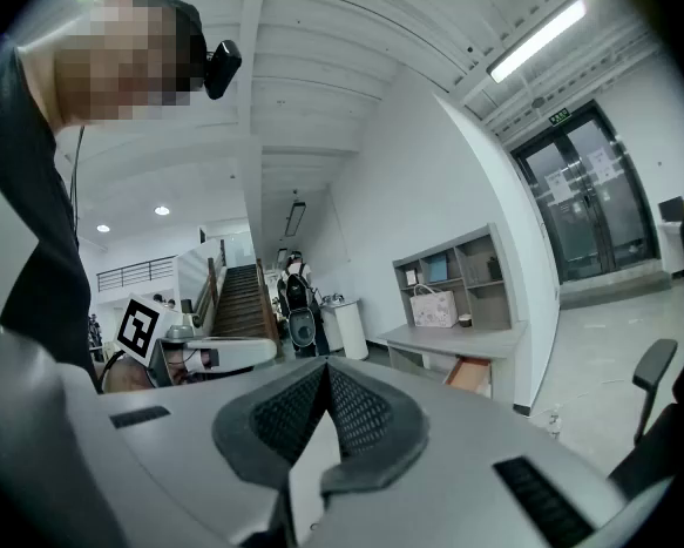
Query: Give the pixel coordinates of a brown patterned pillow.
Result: Not in view
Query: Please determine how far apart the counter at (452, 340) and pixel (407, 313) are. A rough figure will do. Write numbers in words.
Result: Two feet
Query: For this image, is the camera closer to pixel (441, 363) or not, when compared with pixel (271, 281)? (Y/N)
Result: Y
